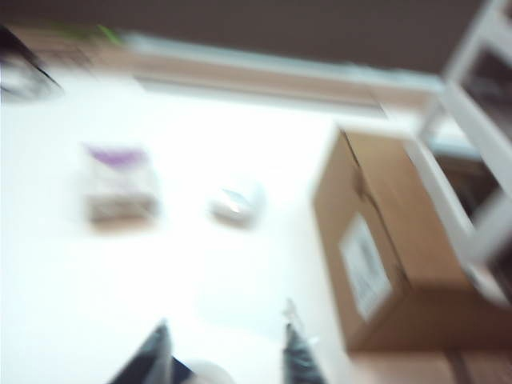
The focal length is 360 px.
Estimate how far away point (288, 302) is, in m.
0.28
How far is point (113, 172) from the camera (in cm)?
31.1
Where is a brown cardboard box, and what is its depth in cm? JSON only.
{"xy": [414, 300], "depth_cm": 20.7}
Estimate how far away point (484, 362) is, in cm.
27.3
